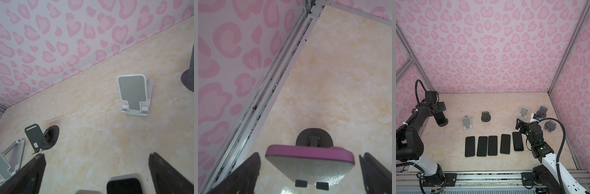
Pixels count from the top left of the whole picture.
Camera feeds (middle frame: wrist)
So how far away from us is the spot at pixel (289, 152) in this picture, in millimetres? 82 millimetres.
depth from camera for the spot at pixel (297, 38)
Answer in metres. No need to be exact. 0.32 metres.
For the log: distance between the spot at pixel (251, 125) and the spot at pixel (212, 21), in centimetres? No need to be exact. 22 centimetres.
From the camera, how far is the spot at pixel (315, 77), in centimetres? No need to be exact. 26 centimetres.
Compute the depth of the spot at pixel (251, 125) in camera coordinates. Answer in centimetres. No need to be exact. 31 centimetres.
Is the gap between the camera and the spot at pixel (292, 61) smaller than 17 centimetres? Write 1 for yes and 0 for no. 0
